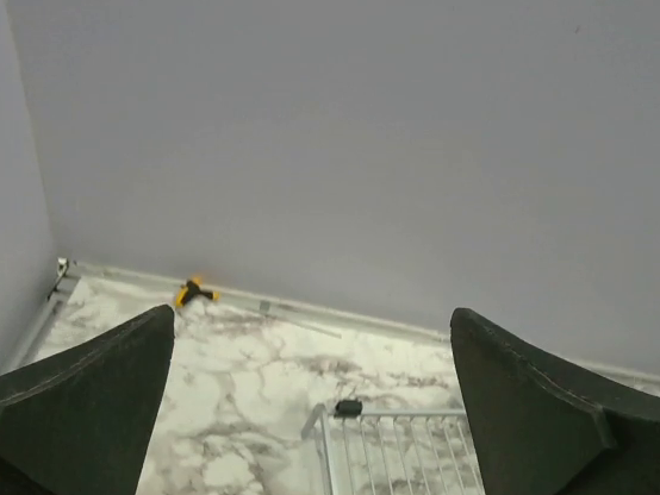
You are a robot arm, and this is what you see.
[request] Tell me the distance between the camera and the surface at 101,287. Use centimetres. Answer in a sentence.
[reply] Relative to the camera, the surface at 101,287 sits at a depth of 69 cm.
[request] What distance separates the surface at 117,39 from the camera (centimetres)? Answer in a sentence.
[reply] The depth of the surface at 117,39 is 50 cm.
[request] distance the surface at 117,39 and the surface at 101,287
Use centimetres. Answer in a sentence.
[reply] The surface at 101,287 lies at a distance from the surface at 117,39 of about 35 cm.
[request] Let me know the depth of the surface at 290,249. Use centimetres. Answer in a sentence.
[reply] The estimated depth of the surface at 290,249 from the camera is 70 cm.
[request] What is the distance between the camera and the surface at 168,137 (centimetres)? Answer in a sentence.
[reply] The depth at the surface at 168,137 is 58 cm.
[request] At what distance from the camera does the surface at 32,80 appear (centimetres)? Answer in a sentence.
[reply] Relative to the camera, the surface at 32,80 sits at a depth of 53 cm.
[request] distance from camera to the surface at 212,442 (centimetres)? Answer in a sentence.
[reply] In camera coordinates, the surface at 212,442 has a depth of 57 cm.
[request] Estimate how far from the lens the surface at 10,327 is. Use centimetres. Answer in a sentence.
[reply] Seen from the camera, the surface at 10,327 lies at a depth of 60 cm.
